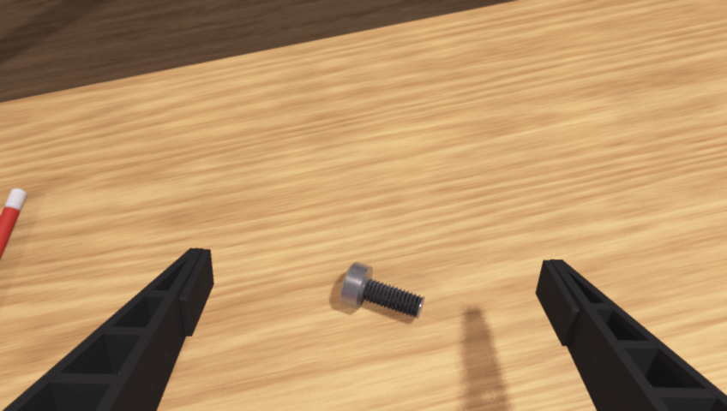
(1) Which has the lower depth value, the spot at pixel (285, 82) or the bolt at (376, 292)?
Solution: the bolt at (376, 292)
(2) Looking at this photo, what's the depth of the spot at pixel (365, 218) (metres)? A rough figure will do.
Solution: 0.24 metres
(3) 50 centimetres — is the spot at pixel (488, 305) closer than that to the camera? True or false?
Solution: true
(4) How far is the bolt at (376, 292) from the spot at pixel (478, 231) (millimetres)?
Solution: 58 millimetres
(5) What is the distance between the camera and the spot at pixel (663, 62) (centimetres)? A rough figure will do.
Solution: 28 centimetres
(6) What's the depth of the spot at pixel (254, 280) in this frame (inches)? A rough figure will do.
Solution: 9 inches
